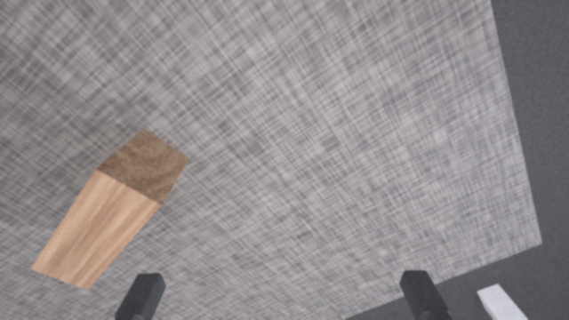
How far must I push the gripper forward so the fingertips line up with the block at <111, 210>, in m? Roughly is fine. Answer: The block at <111, 210>: 0.05 m.
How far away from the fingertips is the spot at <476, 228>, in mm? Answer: It's 245 mm.
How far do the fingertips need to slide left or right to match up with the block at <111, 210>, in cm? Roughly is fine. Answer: For the block at <111, 210>: 10 cm left.
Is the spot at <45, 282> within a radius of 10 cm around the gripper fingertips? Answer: No.
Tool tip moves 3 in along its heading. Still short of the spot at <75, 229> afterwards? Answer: No.
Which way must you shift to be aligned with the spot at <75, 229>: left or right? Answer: It's left for the spot at <75, 229>.
